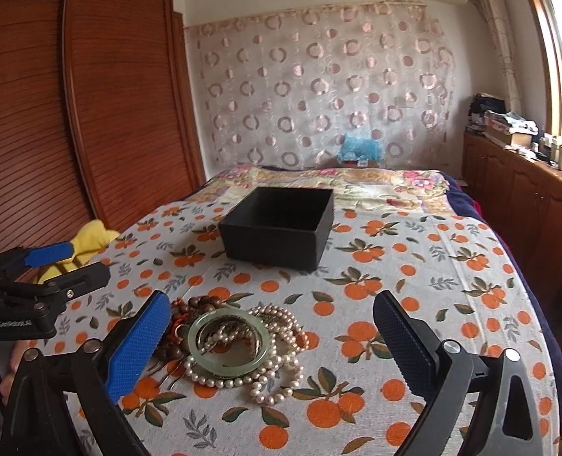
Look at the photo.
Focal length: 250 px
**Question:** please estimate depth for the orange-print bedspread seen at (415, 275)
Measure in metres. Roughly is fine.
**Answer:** 0.27

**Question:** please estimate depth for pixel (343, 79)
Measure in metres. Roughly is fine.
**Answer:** 1.76

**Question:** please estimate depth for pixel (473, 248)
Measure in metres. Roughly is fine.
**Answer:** 0.29

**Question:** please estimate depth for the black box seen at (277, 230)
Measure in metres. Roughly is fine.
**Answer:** 0.28

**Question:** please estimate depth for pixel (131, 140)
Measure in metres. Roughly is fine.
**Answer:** 0.95

